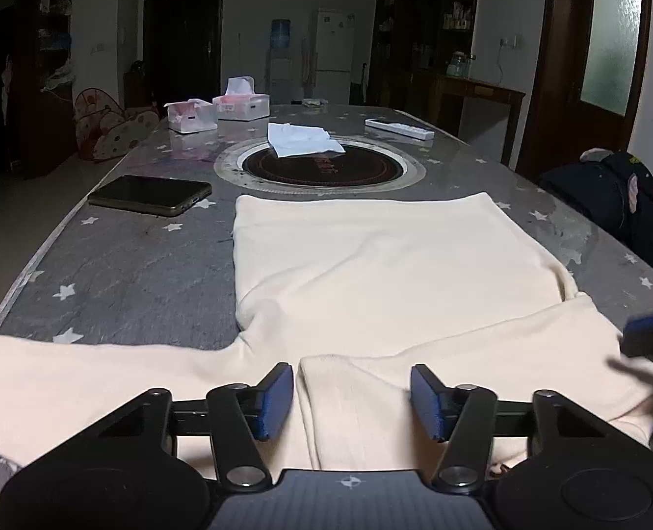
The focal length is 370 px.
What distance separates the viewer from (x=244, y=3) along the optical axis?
3.658 m

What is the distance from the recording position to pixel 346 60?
13.260 ft

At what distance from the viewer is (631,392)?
156mm

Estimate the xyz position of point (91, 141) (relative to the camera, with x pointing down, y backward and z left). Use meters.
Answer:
(-1.211, -2.857, 2.297)

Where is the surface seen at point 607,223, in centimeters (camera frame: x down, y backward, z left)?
(-15.7, -96.6, -94.6)

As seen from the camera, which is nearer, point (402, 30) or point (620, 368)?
point (620, 368)

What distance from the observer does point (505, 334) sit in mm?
207

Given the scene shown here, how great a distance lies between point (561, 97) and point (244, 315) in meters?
2.705

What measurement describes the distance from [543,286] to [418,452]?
19.3 cm

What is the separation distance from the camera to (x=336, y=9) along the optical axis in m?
3.667

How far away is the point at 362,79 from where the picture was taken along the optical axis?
4388 millimetres

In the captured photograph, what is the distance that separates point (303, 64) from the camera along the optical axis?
4.215 metres

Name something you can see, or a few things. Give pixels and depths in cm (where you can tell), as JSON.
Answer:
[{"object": "remote", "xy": [400, 128], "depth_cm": 71.7}, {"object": "dark tablet", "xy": [149, 193], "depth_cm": 38.6}, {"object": "round hob ring", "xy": [321, 166]}, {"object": "grey star-patterned table", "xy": [144, 262], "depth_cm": 28.1}, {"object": "dark jacket", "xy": [606, 203], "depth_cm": 95.9}]

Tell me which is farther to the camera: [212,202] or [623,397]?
[212,202]

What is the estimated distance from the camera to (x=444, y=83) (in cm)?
196.2

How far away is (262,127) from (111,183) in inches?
14.98

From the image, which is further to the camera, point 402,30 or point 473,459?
point 402,30

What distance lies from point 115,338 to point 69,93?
4.136m
